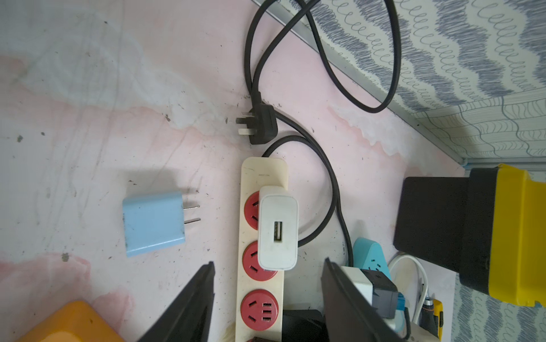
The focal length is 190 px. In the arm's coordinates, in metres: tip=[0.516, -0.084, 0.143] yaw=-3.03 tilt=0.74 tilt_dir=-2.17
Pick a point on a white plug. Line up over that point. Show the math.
White plug: pixel (277, 215)
Spot straight below the gripper: (210, 227)
Offset right in the picture ≈ 0.018 m
Offset up in the picture ≈ 0.023 m
Picture right, in the arm's axes = (cos(yaw), sin(yaw)) = (cos(-3.03), sin(-3.03)) = (-0.994, -0.111)
Picture up, in the arm's axes = (-sin(yaw), cos(yaw)) = (0.111, -0.994)
Move = offset right × picture right + offset up × picture up = 0.018 × (-0.994, -0.111) + 0.023 × (0.111, -0.994) = (-0.015, -0.025) m
New position = tip + move = (0.516, -0.084) + (-0.015, -0.025) = (0.501, -0.109) m
Length of the move = √((-0.015)² + (-0.025)²) = 0.029 m
Lined up to begin with (within 0.02 m)? 0.029 ≥ 0.02, so no
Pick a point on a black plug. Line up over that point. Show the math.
Black plug: pixel (260, 122)
Spot straight below the gripper: (210, 227)
Offset right in the picture ≈ 0.038 m
Offset up in the picture ≈ 0.096 m
Picture right, in the arm's axes = (cos(yaw), sin(yaw)) = (cos(-3.03), sin(-3.03)) = (-0.994, -0.111)
Picture up, in the arm's axes = (-sin(yaw), cos(yaw)) = (0.111, -0.994)
Move = offset right × picture right + offset up × picture up = 0.038 × (-0.994, -0.111) + 0.096 × (0.111, -0.994) = (-0.027, -0.100) m
New position = tip + move = (0.516, -0.084) + (-0.027, -0.100) = (0.489, -0.184) m
Length of the move = √((-0.027)² + (-0.100)²) = 0.104 m
Lined up to begin with (within 0.02 m)? 0.104 ≥ 0.02, so no
